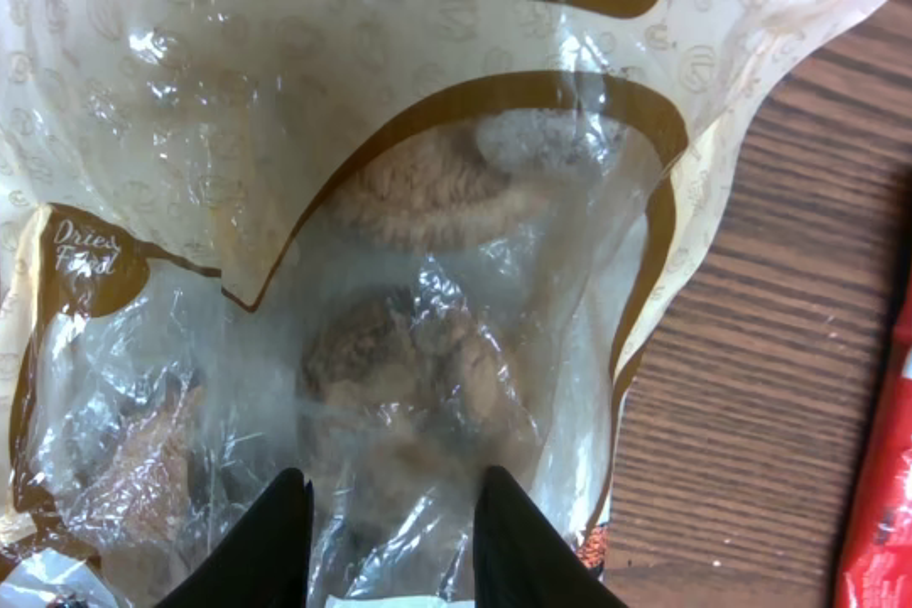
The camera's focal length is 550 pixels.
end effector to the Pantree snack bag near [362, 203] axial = 0.029 m
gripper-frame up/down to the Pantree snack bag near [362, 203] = up 0.044 m
